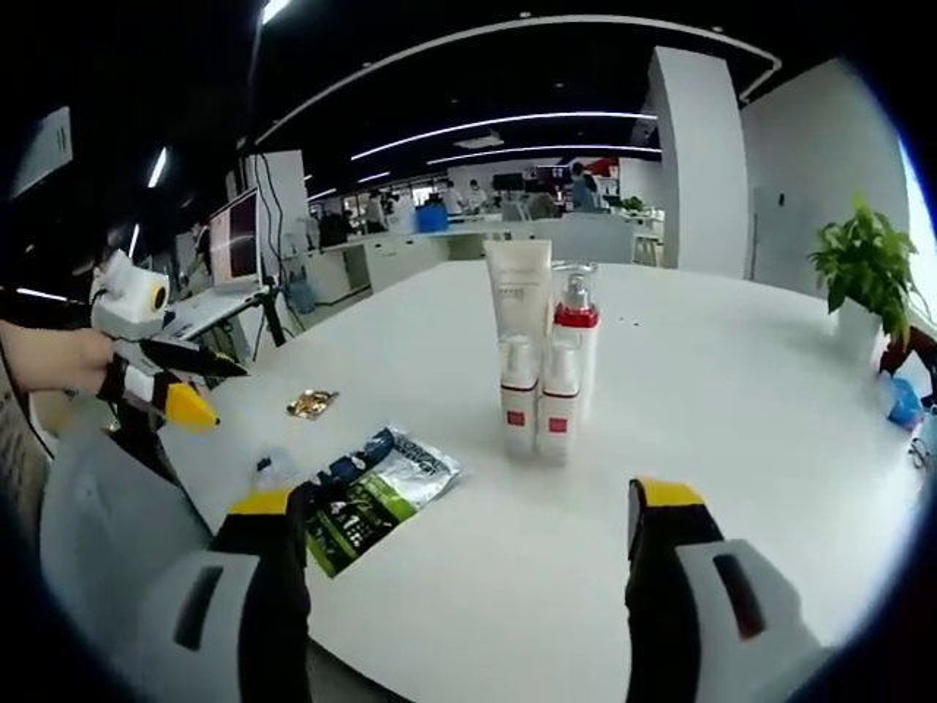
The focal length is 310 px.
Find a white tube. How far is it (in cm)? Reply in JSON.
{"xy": [519, 264], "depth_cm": 25.7}
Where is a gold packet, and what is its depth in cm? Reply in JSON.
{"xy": [311, 403], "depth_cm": 39.5}
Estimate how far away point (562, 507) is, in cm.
21.8
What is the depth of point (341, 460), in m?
0.289
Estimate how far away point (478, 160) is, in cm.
490.7
